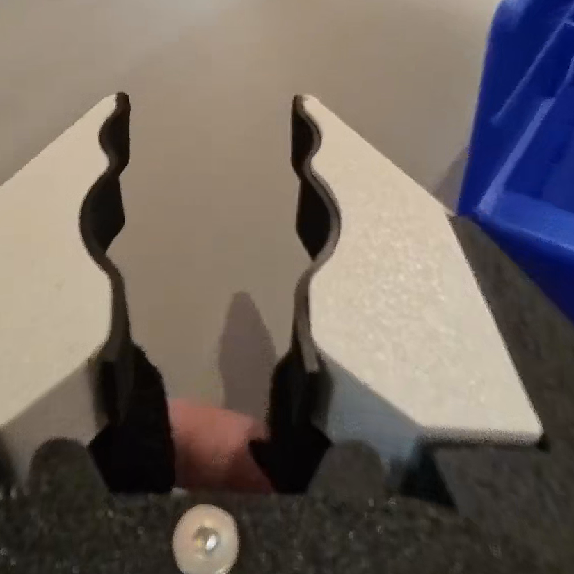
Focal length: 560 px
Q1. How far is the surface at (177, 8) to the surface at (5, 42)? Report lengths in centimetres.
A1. I'd say 11.0 cm.

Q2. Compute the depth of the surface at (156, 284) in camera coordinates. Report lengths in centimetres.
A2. I'd say 20.9 cm.

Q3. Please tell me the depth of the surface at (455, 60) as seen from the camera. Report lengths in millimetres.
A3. About 258 mm from the camera.

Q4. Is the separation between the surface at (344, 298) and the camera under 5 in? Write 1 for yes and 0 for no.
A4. 1

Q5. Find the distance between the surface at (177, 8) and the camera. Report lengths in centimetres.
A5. Roughly 30.4 cm from the viewpoint.

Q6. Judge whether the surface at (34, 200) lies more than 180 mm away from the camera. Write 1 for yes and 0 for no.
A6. 0

